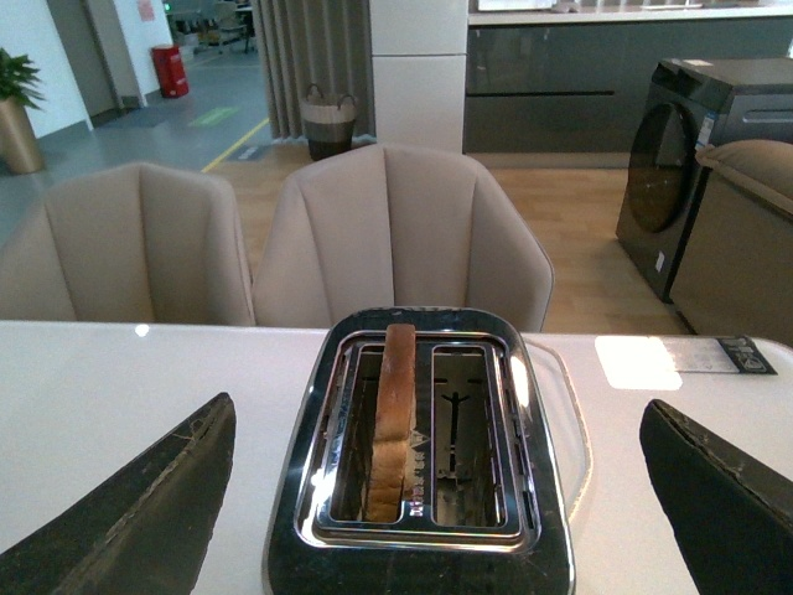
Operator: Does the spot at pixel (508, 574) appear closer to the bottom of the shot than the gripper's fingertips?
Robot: Yes.
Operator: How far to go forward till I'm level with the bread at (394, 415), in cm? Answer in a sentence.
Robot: The approach depth from the fingertips to the bread at (394, 415) is about 12.5 cm.
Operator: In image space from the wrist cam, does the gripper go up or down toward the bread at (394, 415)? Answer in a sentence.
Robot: To aim directly at the bread at (394, 415), the end effector must shift, in its own camera frame, down.
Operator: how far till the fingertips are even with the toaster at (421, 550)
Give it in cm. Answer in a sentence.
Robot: To be level with the toaster at (421, 550), the gripper must still advance 6.5 cm.
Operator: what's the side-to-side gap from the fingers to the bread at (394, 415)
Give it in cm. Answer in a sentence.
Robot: The left/right gap between the gripper fingers and the bread at (394, 415) measures 0.9 cm left.
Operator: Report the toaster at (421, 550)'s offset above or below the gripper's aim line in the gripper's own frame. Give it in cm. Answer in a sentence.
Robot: Relative to where the jaws point in the wrist view, the toaster at (421, 550) is 14.6 cm down.
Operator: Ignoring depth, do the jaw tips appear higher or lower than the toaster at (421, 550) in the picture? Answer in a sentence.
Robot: In the picture, the jaw tips appear higher than the toaster at (421, 550).
